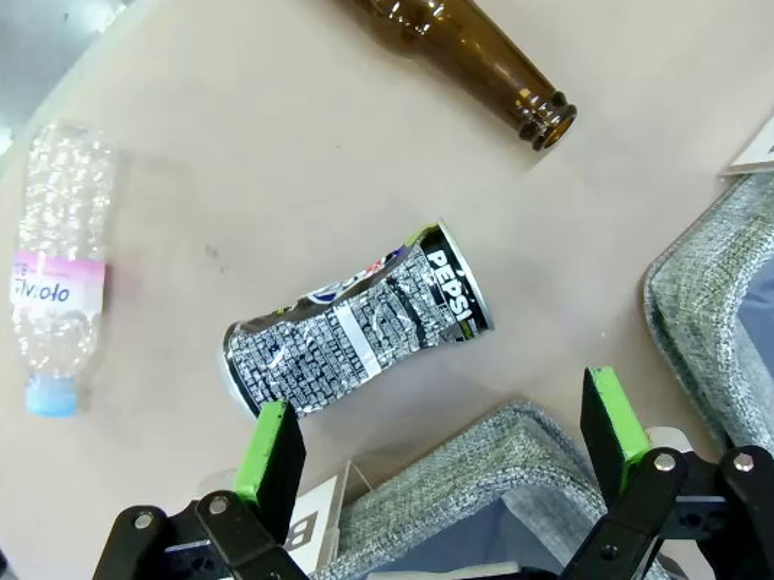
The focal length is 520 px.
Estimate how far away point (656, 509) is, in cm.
7.7
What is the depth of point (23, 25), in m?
1.436
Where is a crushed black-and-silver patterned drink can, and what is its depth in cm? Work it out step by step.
Location: (310, 352)
Endpoints: (238, 388), (471, 272)
Size in pixels = √((471 − 238)² + (388 − 272)²) = 260 px
Physical size ≈ 10.4 cm
Depth = focal length × physical size / size in pixels = 520 × 10.4 / 260 = 20.8 cm
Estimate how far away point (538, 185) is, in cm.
23.3
